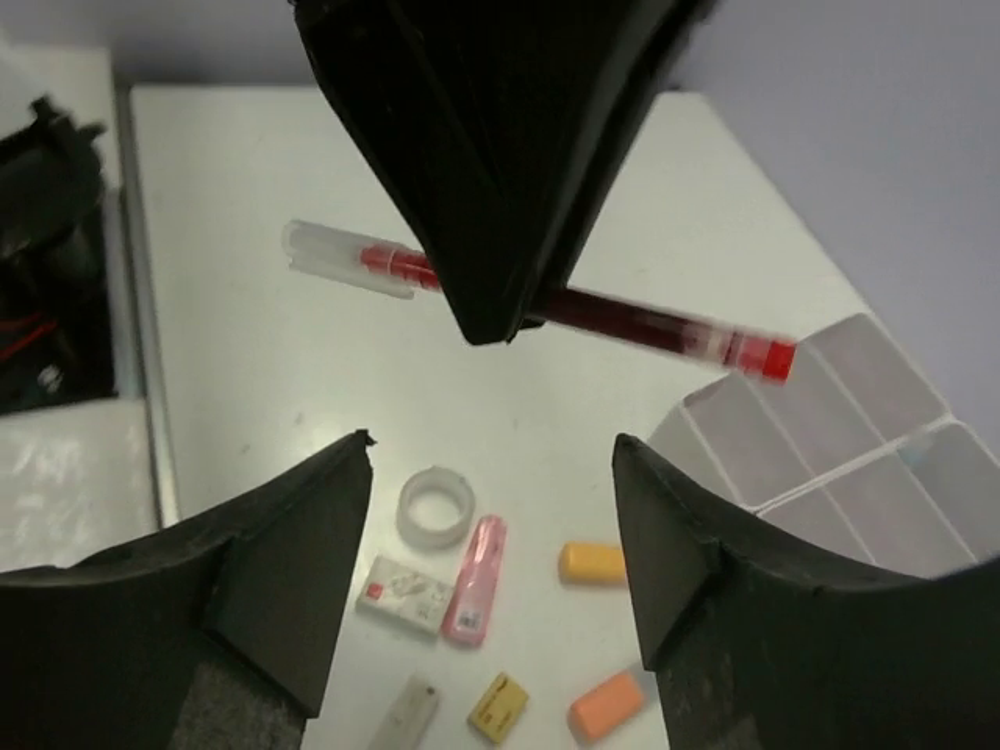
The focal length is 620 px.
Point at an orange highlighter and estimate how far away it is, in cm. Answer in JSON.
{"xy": [605, 707], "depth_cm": 36.6}
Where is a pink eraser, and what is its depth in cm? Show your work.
Position in the image: (474, 578)
Edges: (459, 645), (496, 516)
Span in the image = sqrt((496 - 459)**2 + (645 - 516)**2) = 134 px
Physical span ~ 8.6 cm
Distance = focal length * physical span / span in the image = 620 * 8.6 / 134 = 39.8 cm
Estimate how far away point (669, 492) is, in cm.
10.3
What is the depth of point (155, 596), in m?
0.061
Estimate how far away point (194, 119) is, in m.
0.575
